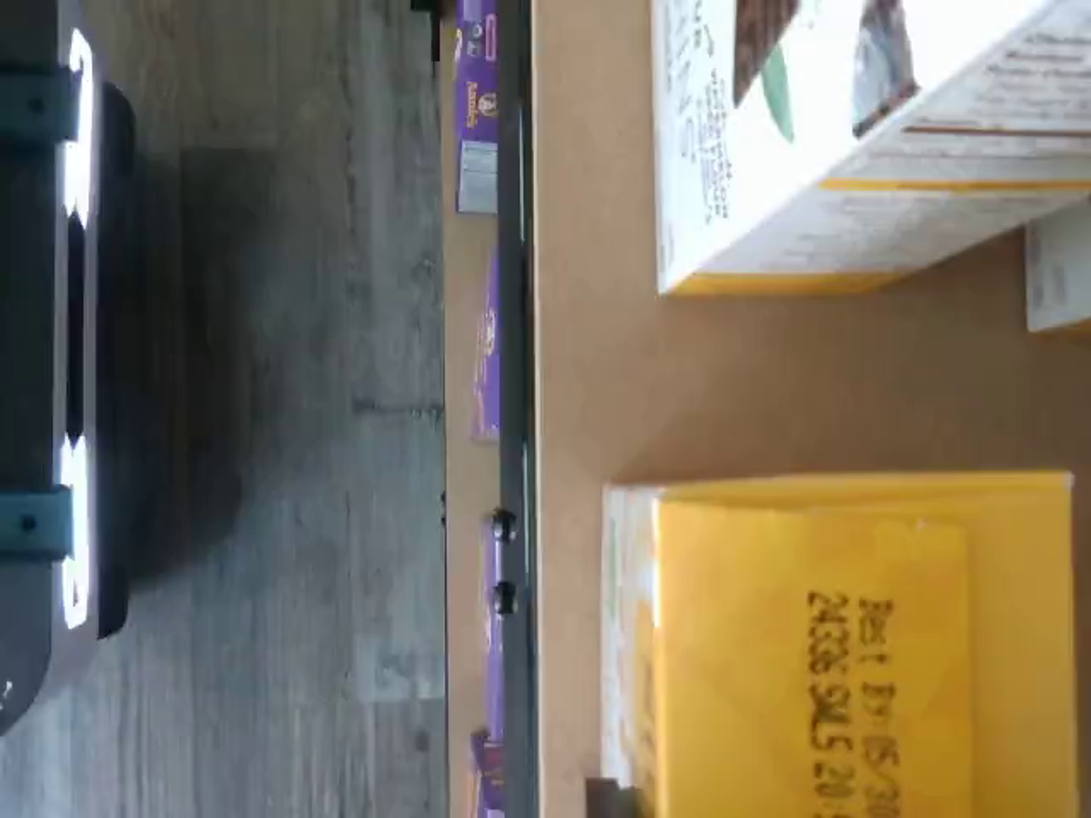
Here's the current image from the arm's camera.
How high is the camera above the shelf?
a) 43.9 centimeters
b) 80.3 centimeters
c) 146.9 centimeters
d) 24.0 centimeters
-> d)
